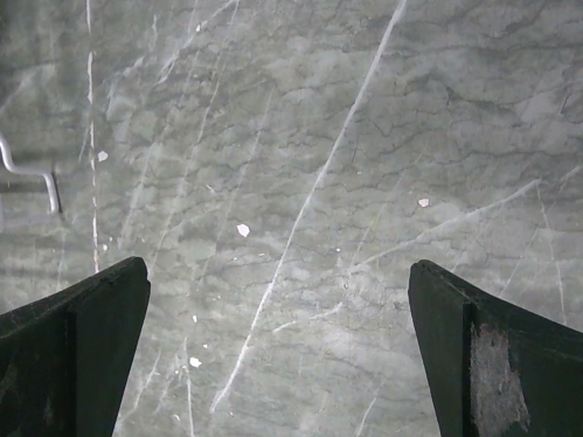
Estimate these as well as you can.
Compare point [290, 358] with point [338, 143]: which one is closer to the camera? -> Point [338, 143]
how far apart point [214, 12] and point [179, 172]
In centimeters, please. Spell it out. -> Nine centimetres
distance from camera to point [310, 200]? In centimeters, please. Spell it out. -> Twenty-three centimetres
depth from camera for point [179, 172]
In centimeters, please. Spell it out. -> Twenty-seven centimetres
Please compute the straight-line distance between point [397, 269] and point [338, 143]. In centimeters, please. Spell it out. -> Seven centimetres
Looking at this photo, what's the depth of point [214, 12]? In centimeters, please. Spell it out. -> Twenty-four centimetres
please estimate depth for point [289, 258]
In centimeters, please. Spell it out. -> Twenty-four centimetres
